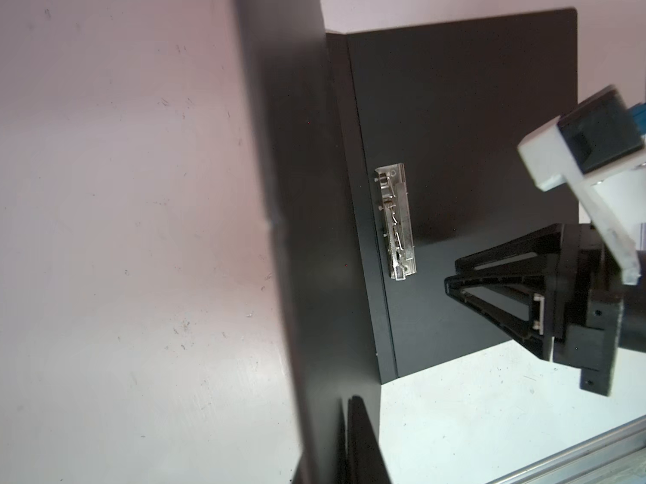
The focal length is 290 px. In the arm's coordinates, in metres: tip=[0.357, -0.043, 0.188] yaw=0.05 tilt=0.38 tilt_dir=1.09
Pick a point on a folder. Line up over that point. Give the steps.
Folder: pixel (456, 133)
Spot straight below the gripper: (294, 285)
Error right in the picture: about 0.154 m
Error up in the picture: about 0.129 m
Picture right, in the arm's axes = (cos(yaw), sin(yaw)) = (cos(0.05), sin(0.05)) = (0.999, 0.050)
Picture up, in the arm's axes = (-sin(yaw), cos(yaw)) = (-0.050, 0.999)
Move = error right * picture right + error up * picture up = 0.154 * (0.999, 0.050) + 0.129 * (-0.050, 0.999) = (0.147, 0.137) m
Goal = tip + move = (0.357, -0.043) + (0.147, 0.137) = (0.504, 0.094) m
Length of the move = sqrt(0.147^2 + 0.137^2) = 0.201 m
Lined up already (within 0.02 m)? 0.201 >= 0.02, so no
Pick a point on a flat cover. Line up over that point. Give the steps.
Flat cover: pixel (478, 89)
Spot straight below the gripper: (294, 285)
Error right in the picture: about 0.174 m
Error up in the picture: about 0.168 m
Picture right, in the arm's axes = (cos(yaw), sin(yaw)) = (cos(0.05), sin(0.05)) = (0.999, 0.050)
Picture up, in the arm's axes = (-sin(yaw), cos(yaw)) = (-0.050, 0.999)
Move = error right * picture right + error up * picture up = 0.174 * (0.999, 0.050) + 0.168 * (-0.050, 0.999) = (0.165, 0.177) m
Goal = tip + move = (0.357, -0.043) + (0.165, 0.177) = (0.522, 0.134) m
Length of the move = sqrt(0.165^2 + 0.177^2) = 0.242 m
Lined up already (within 0.02 m)? 0.242 >= 0.02, so no
